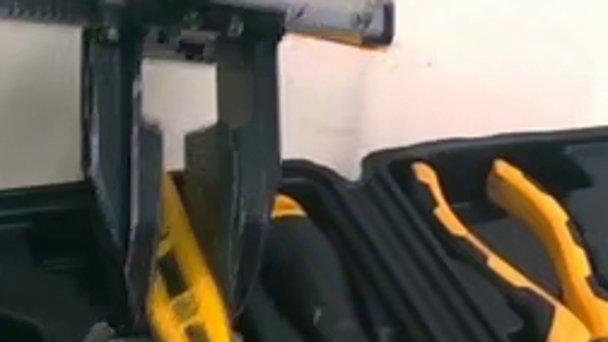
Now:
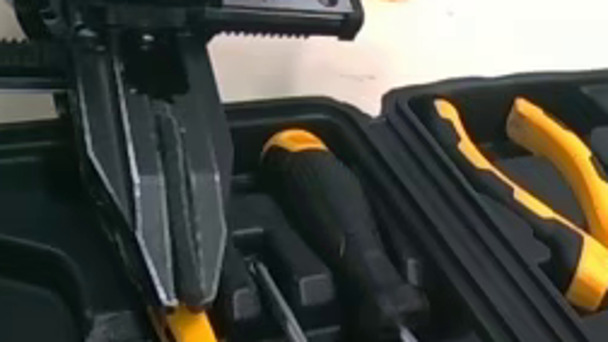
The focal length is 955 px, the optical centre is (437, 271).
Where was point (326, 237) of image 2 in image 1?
[300, 307]
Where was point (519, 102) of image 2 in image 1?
[499, 163]
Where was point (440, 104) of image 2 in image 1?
[419, 167]
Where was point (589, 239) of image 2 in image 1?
[561, 308]
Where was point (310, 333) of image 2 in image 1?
out of view
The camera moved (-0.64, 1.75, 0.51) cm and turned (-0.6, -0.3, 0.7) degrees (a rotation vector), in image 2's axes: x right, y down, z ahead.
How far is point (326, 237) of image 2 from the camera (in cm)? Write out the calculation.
In image 1: (300, 307)
Lens distortion: small
Without the rotation = (300, 307) rotated by (0.6, 0.3, -0.7) degrees = (306, 299)
Disparity in y = 299 - 237 = 62 px
Pixels from centre = 299 - 271 = 28 px
Depth = (focal length * move down - pixels from centre * move ahead) / disparity = (955 * 1.75 - 28 * 0.51) / 62 = (1671.25 - 14.28) / 62 = 1656.97 / 62 = 26.7 cm
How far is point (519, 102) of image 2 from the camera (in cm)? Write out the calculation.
In image 1: (499, 163)
Lens distortion: small
Without the rotation = (499, 163) rotated by (0.6, 0.3, -0.7) degrees = (503, 152)
Disparity in y = 152 - 102 = 50 px
Pixels from centre = 152 - 271 = -119 px
Depth = (focal length * move down - pixels from centre * move ahead) / disparity = (955 * 1.75 - (-119) * 0.51) / 50 = (1671.25 - (-60.69)) / 50 = 1731.94 / 50 = 34.6 cm
